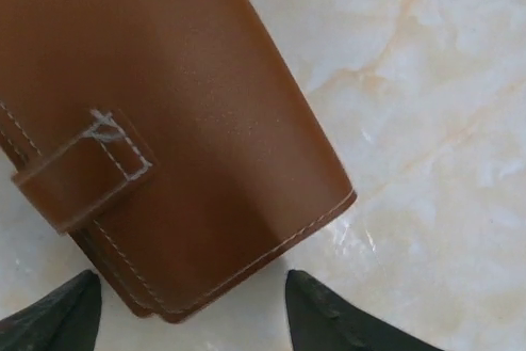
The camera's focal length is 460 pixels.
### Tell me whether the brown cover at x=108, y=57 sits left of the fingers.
Yes

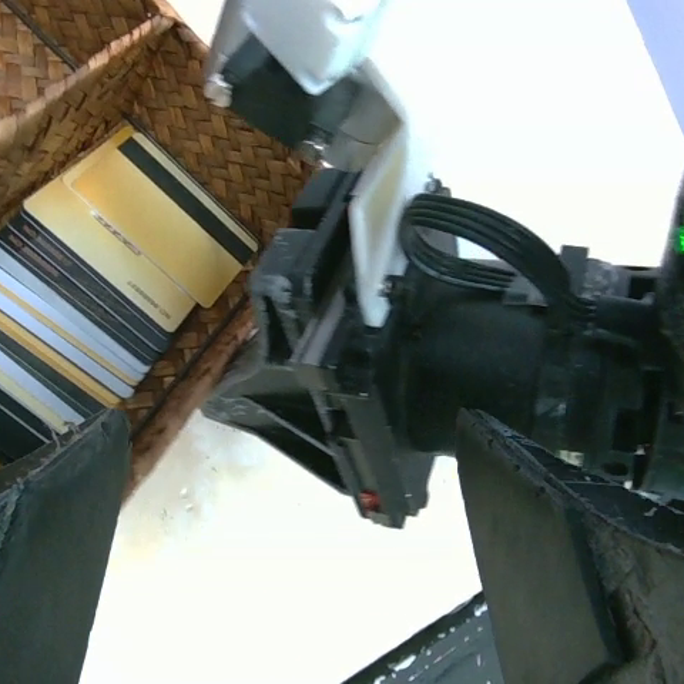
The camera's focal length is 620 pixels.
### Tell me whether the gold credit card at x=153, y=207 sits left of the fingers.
Yes

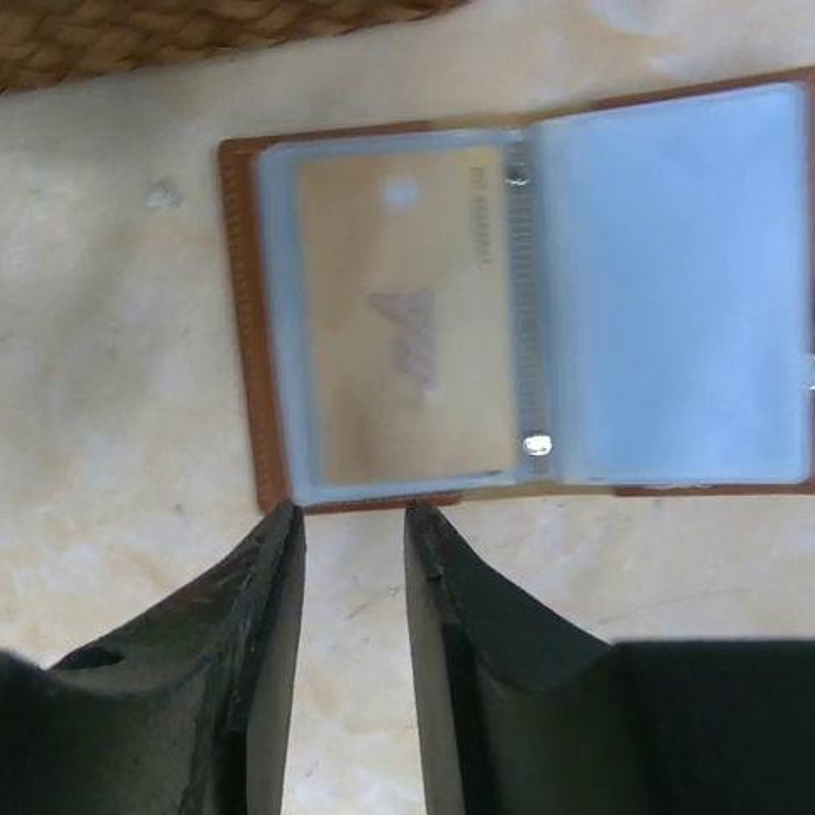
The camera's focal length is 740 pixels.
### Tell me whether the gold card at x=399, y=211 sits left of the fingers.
No

